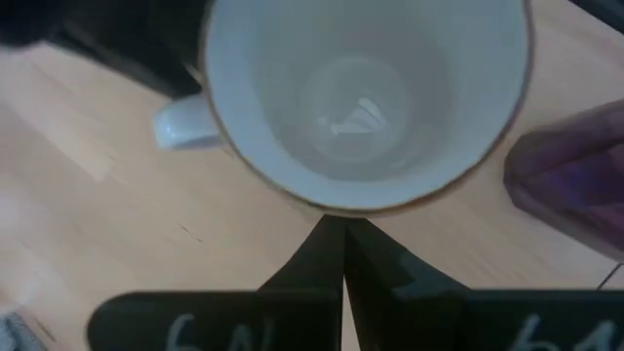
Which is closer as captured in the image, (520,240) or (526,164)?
(526,164)

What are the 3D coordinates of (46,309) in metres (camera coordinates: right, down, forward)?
(-0.247, 0.125, 0.291)

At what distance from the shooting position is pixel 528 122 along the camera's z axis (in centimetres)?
19.6

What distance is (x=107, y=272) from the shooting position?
282 mm

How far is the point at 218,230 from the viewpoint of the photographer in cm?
26.8

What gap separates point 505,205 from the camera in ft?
0.651

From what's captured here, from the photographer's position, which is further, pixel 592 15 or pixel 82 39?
pixel 592 15

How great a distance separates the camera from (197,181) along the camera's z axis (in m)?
0.269

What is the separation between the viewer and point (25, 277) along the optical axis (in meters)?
0.293

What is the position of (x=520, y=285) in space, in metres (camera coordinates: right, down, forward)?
(0.134, 0.069, 0.198)

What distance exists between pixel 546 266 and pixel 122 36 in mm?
248

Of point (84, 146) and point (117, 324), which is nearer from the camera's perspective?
point (117, 324)

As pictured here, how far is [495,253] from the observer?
0.200 m

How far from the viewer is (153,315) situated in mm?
34

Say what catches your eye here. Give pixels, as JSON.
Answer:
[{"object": "purple tumbler", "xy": [575, 180]}]

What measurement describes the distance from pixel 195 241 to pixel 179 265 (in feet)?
0.087

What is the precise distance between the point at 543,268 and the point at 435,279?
0.608 feet

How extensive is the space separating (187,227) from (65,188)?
0.402 ft
